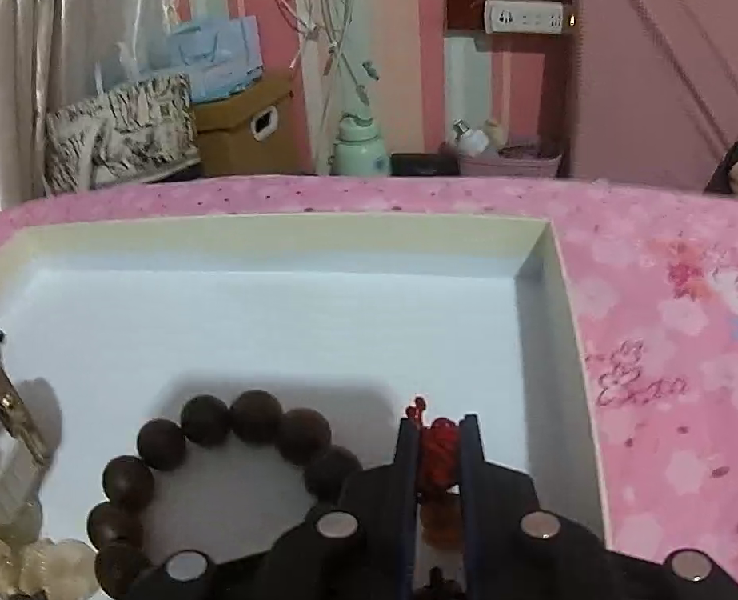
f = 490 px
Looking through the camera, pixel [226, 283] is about 248mm away.
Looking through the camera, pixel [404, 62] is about 865mm away.
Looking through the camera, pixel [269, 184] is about 325mm away.
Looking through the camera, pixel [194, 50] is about 828mm away.
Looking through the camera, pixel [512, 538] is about 74mm away.
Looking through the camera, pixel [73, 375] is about 209mm away.
